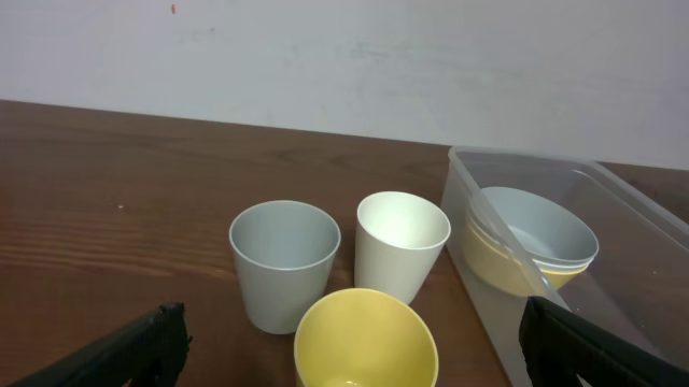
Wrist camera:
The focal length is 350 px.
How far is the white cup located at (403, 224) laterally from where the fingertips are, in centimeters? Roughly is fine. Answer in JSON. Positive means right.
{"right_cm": 5}

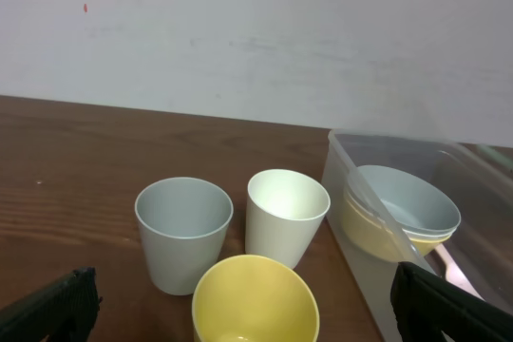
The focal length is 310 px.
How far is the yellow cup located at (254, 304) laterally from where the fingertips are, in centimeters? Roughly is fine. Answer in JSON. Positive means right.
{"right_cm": 1}

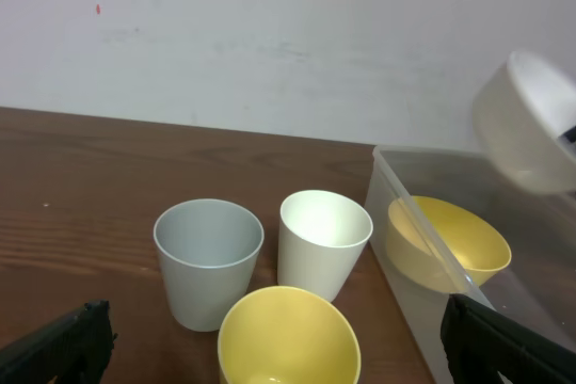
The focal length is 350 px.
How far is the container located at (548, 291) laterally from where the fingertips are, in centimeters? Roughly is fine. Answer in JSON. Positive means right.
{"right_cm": 28}

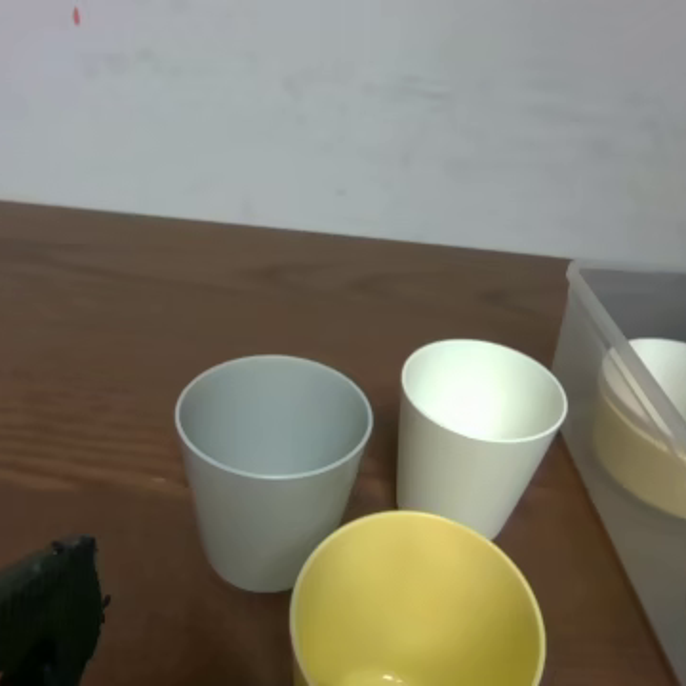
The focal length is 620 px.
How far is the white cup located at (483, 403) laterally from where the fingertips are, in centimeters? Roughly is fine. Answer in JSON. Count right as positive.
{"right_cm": 5}

